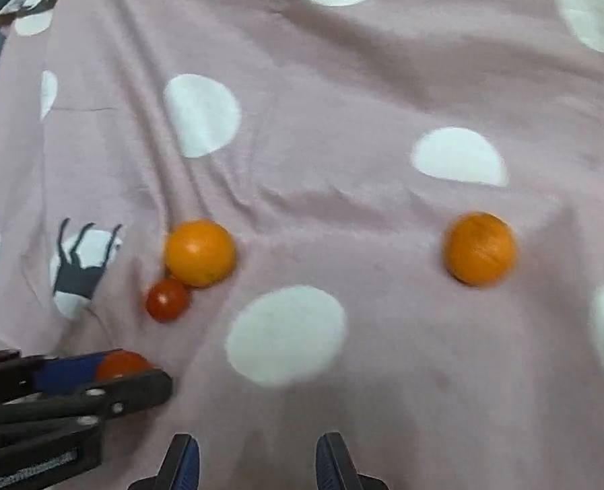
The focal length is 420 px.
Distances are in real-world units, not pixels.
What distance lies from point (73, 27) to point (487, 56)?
0.353 metres

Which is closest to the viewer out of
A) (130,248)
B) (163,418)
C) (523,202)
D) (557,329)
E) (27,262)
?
(557,329)

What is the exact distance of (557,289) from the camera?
0.181 m

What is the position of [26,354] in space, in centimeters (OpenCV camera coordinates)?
(-20.1, 7.1, 24.7)

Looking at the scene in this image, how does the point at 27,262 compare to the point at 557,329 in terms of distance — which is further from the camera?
the point at 27,262

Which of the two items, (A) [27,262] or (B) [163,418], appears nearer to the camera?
(B) [163,418]

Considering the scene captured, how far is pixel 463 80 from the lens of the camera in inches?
10.62

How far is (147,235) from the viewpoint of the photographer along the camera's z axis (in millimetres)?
269

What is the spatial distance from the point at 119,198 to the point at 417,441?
259 mm

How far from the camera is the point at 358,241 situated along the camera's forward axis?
26.6 cm

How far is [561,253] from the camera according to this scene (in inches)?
7.62

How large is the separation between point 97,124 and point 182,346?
20.2cm

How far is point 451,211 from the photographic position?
24.2 cm

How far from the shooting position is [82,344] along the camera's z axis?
0.208 meters

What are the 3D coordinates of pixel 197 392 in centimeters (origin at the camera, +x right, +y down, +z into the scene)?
(-5.4, 7.6, 20.2)

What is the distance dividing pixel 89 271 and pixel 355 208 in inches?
7.50

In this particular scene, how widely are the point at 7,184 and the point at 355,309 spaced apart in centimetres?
37.1

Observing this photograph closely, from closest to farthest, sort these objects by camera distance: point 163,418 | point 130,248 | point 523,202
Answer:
point 163,418 < point 523,202 < point 130,248

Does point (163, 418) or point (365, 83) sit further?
point (365, 83)

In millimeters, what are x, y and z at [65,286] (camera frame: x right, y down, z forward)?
(-172, 24, 268)

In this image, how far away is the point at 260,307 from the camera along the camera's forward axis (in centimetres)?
24.4

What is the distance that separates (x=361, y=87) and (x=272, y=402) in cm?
23.2

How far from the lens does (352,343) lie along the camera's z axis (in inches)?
8.18
